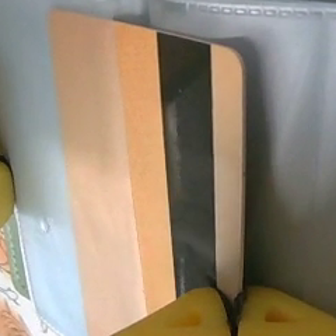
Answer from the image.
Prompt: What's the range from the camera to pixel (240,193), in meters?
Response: Around 0.084 meters.

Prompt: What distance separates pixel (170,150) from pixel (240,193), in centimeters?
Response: Around 1.5 centimeters.

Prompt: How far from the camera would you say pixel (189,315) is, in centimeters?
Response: Around 8.3 centimeters.

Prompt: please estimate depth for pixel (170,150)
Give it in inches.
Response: Around 3.6 inches.

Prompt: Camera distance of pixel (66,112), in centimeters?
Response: Around 11.5 centimeters.

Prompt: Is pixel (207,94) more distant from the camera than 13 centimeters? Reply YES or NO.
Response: NO.

